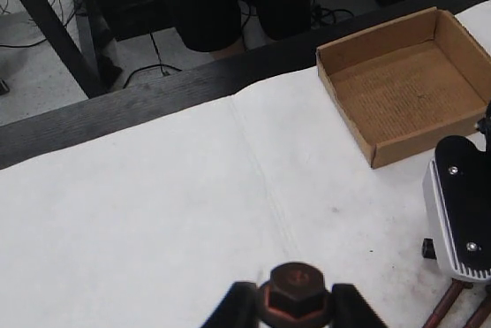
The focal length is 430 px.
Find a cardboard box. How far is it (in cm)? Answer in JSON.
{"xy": [408, 84], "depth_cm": 50.1}
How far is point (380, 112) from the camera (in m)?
0.484
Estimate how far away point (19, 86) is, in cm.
159.1
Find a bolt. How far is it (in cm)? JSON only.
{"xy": [293, 300], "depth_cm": 10.2}
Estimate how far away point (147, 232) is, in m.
0.432
